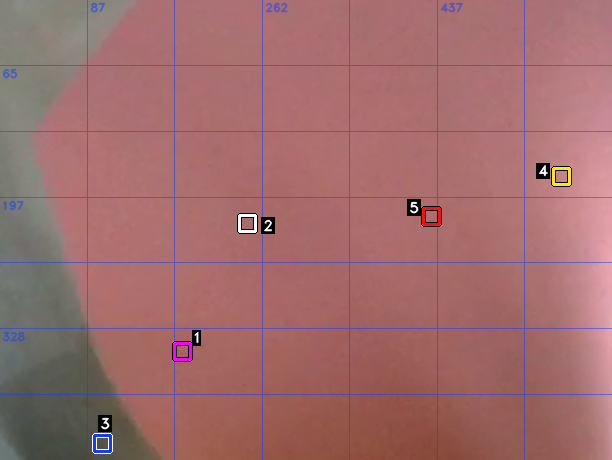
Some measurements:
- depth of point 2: 8.3 cm
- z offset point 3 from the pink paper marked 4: 6.5 cm
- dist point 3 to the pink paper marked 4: 8.7 cm
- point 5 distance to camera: 6.7 cm
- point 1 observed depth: 9.8 cm
